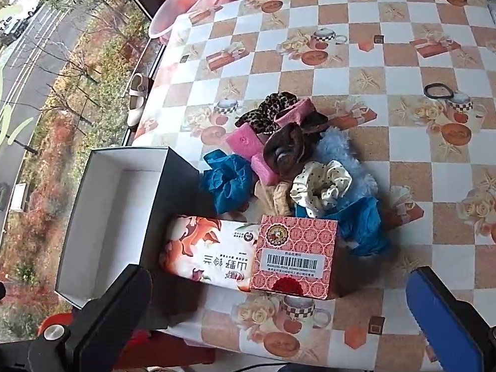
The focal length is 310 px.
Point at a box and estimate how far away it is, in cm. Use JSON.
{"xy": [297, 251], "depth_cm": 29.0}
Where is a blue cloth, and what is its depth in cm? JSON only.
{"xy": [228, 178], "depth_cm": 47.0}
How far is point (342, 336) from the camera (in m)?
0.374
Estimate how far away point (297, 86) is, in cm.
55.2
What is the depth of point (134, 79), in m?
1.142
